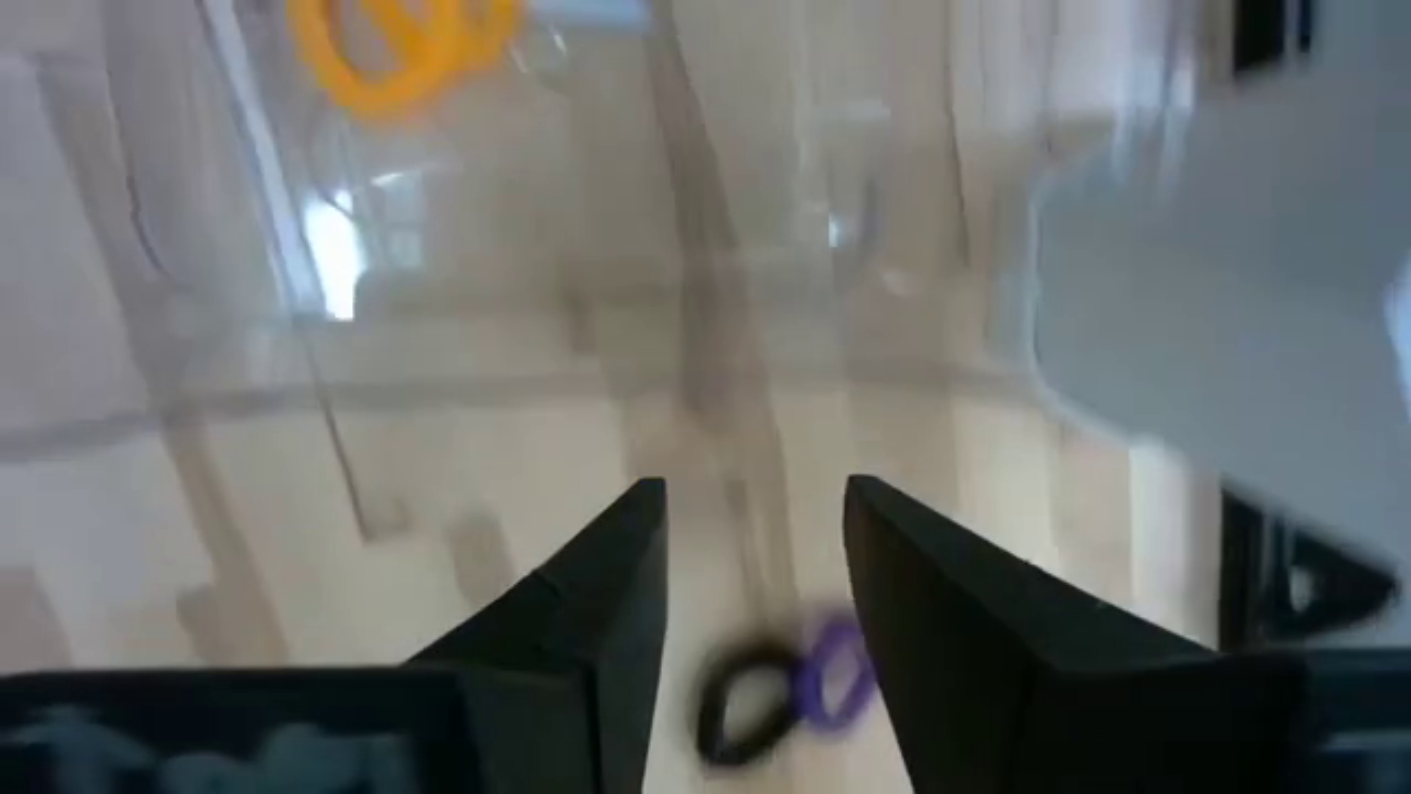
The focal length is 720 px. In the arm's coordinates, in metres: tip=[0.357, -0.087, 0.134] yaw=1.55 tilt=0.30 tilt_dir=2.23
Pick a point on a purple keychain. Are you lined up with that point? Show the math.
Purple keychain: at (841, 638)
Spot straight below the gripper: (635, 376)
Error right in the image ≈ 0.083 m
Error up in the image ≈ -0.111 m
Image right, in the arm's axes = (cos(yaw), sin(yaw)) = (cos(1.55), sin(1.55)) = (0.021, 1.000)
Image up, in the arm's axes = (-sin(yaw), cos(yaw)) = (-1.000, 0.021)
Move = error right × image right + error up × image up = 0.083 × (0.021, 1.000) + (-0.111) × (-1.000, 0.021) = (0.113, 0.081) m
Goal = tip + move = (0.357, -0.087) + (0.113, 0.081) = (0.470, -0.006) m
Distance to move = √(0.113² + 0.081²) = 0.139 m
Lined up (within 0.02 m)? 0.139 ≥ 0.02, so no
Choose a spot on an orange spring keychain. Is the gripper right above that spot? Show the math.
Orange spring keychain: at (453, 45)
Spot straight below the gripper: (635, 376)
Error right in the image ≈ -0.054 m
Error up in the image ≈ 0.101 m
Image right, in the arm's axes = (cos(yaw), sin(yaw)) = (cos(1.55), sin(1.55)) = (0.021, 1.000)
Image up, in the arm's axes = (-sin(yaw), cos(yaw)) = (-1.000, 0.021)
Move = error right × image right + error up × image up = -0.054 × (0.021, 1.000) + 0.101 × (-1.000, 0.021) = (-0.102, -0.052) m
Goal = tip + move = (0.357, -0.087) + (-0.102, -0.052) = (0.255, -0.139) m
Distance to move = √((-0.102)² + (-0.052)²) = 0.114 m
Lined up (within 0.02 m)? 0.114 ≥ 0.02, so no
